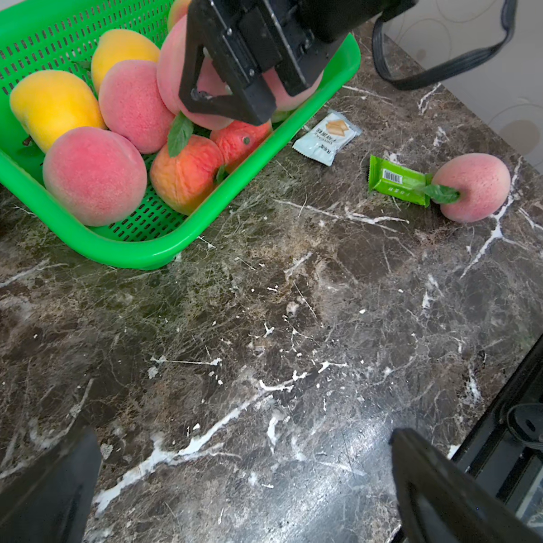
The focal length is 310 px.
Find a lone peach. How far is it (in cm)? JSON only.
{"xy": [473, 184], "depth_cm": 34.2}
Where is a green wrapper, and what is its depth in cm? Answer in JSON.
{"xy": [399, 180], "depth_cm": 38.5}
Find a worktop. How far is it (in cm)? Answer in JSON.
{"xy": [235, 329], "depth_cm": 29.6}
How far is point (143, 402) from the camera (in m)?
0.259
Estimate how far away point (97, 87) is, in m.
0.310
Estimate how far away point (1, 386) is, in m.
0.247
